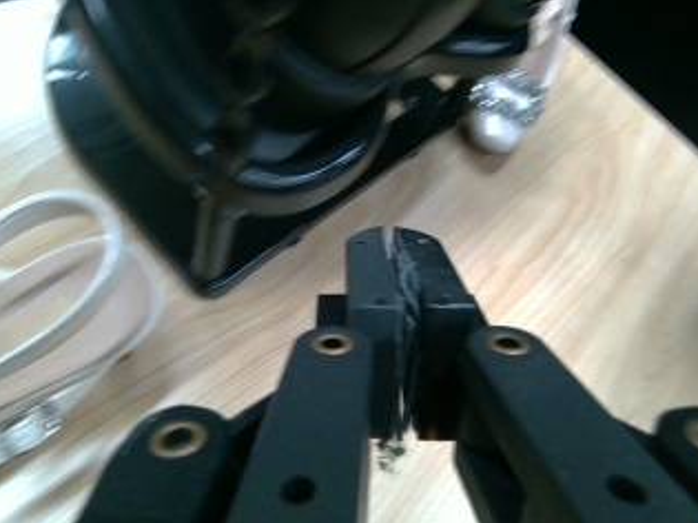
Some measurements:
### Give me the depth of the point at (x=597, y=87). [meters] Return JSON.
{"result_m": 0.510}

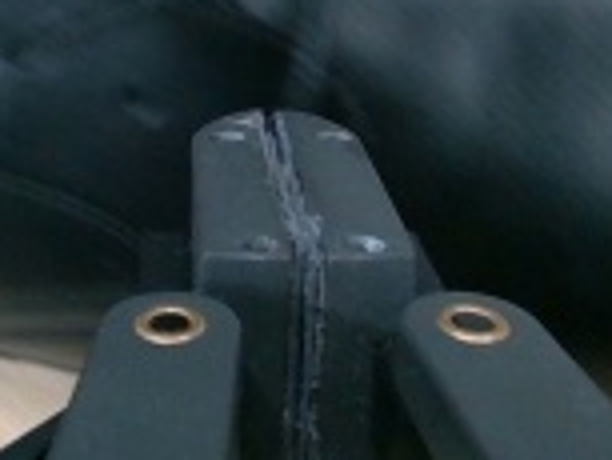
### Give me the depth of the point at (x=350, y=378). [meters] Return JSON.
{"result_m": 0.085}

